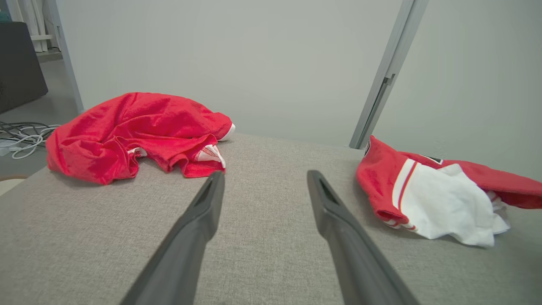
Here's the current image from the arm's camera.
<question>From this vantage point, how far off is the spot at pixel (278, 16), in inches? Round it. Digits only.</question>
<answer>22</answer>
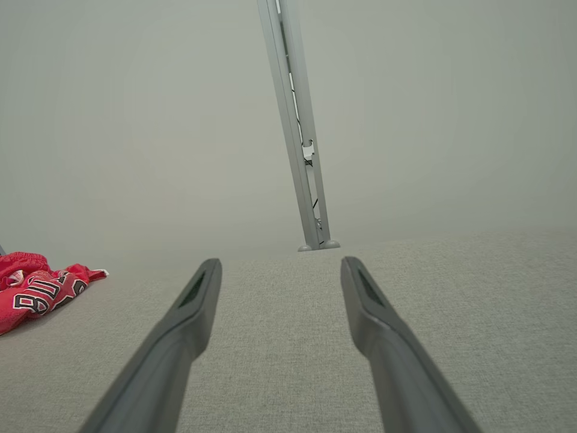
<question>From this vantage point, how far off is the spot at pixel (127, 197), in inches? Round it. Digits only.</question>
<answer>30</answer>
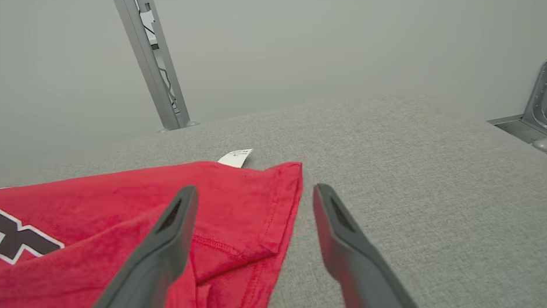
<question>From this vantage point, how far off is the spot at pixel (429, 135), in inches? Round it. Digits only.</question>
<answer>12</answer>
